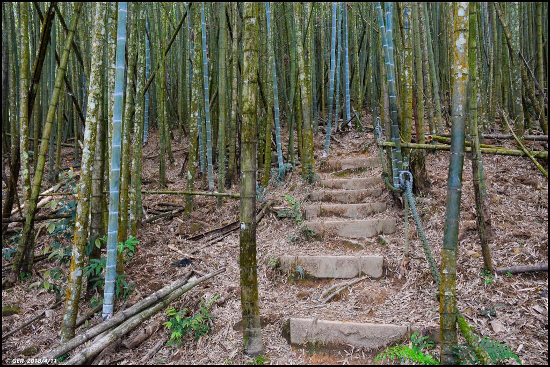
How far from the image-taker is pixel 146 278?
2.74 metres

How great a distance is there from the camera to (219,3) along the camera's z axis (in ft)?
12.3

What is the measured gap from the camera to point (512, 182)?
10.1ft

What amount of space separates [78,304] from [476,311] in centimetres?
248

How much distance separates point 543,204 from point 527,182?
49 centimetres

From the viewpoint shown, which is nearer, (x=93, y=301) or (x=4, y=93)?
(x=93, y=301)

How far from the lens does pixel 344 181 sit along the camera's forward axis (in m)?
3.98

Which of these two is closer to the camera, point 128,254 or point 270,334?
point 270,334

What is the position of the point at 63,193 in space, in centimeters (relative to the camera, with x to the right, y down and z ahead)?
(-169, 8, 258)

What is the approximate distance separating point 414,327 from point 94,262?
7.36 feet

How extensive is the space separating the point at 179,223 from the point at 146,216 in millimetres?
378

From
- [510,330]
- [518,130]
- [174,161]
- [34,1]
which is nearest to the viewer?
[510,330]

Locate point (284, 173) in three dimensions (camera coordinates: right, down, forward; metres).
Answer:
(0.14, -0.15, 4.50)

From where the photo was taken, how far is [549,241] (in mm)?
1980

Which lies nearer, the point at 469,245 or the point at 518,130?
the point at 469,245

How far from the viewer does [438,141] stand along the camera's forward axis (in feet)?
12.5

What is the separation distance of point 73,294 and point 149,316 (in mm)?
502

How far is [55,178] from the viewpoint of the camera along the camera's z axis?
5086 mm

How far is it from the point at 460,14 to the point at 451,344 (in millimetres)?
1599

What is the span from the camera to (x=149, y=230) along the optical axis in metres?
3.48

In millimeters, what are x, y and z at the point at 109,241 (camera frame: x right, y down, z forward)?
(-1084, 378, 2115)

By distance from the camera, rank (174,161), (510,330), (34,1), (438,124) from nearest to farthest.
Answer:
(510,330), (34,1), (438,124), (174,161)

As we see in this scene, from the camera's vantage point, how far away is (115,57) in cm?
222
